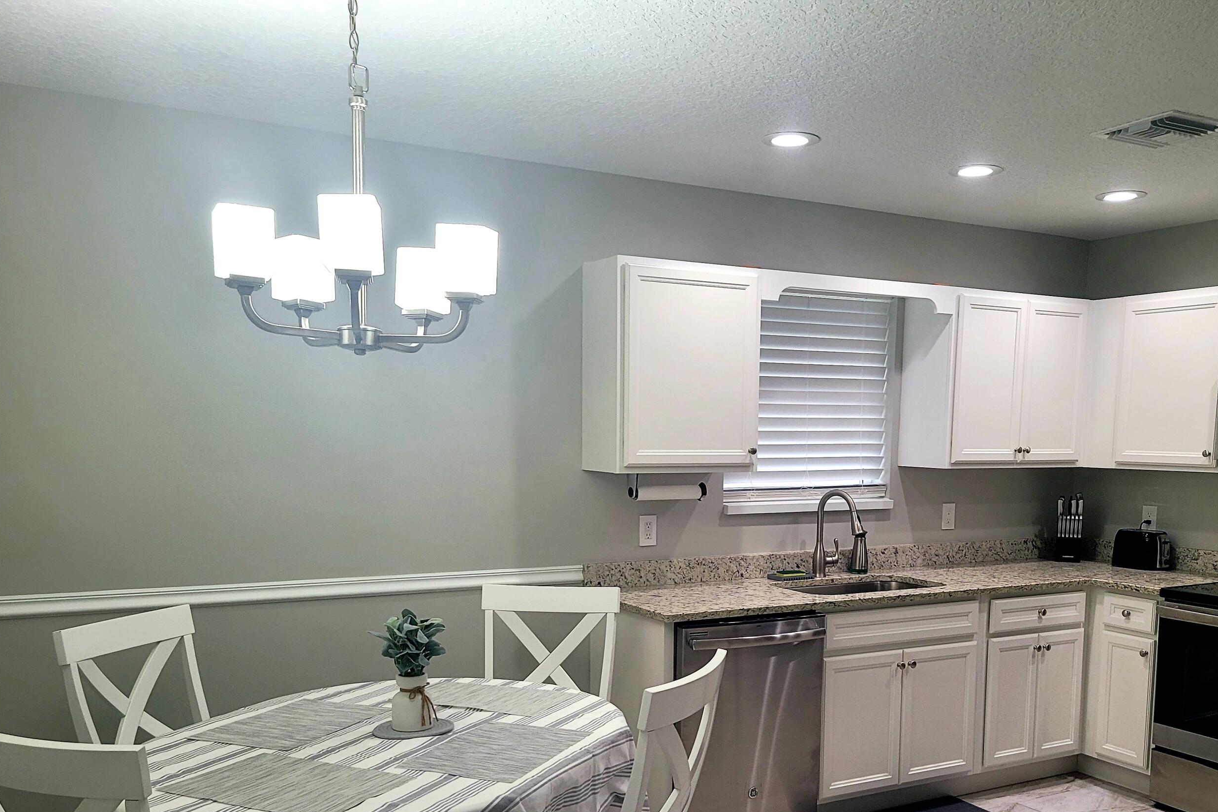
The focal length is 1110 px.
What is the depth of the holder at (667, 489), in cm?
425.2
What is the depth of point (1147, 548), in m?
5.079
